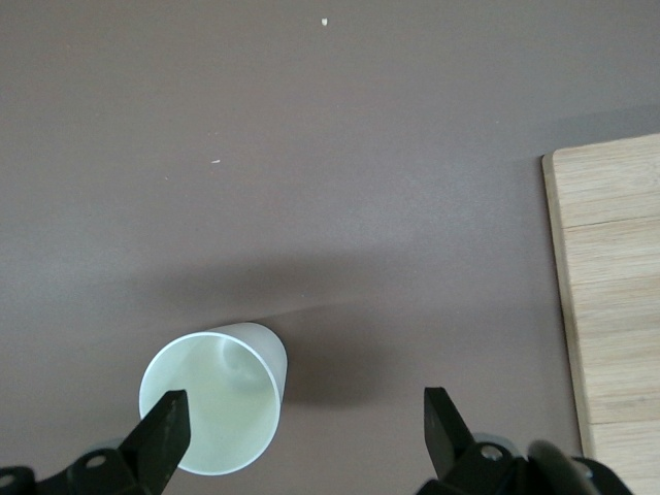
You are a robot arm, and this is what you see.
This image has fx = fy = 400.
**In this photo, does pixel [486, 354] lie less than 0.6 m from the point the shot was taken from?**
yes

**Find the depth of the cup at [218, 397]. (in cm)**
26.5

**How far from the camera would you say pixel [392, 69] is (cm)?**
28.0

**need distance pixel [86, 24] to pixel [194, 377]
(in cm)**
27.0

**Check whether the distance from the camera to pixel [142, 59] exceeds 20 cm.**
yes

